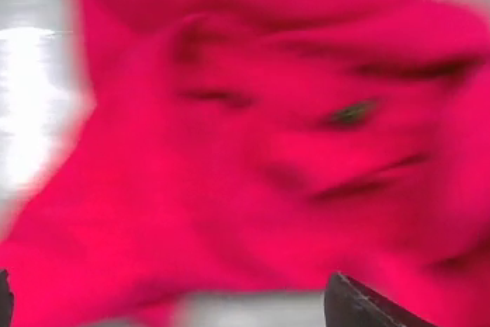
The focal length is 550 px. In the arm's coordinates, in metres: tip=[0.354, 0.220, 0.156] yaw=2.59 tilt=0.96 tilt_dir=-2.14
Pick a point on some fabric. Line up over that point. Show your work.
Fabric: at (306, 117)
Where the gripper would land: (173, 276)
Gap right in the picture ≈ 0.071 m
Gap up in the picture ≈ 0.083 m
Picture right, in the arm's axes = (cos(yaw), sin(yaw)) = (cos(2.59), sin(2.59)) = (-0.852, 0.524)
Picture up, in the arm's axes = (-sin(yaw), cos(yaw)) = (-0.524, -0.852)
Move = gap right × picture right + gap up × picture up = 0.071 × (-0.852, 0.524) + 0.083 × (-0.524, -0.852) = (-0.104, -0.034) m
Goal = tip + move = (0.354, 0.220) + (-0.104, -0.034) = (0.250, 0.186) m
Length of the move = √((-0.104)² + (-0.034)²) = 0.109 m
Already lined up (within 0.02 m)? 0.109 ≥ 0.02, so no
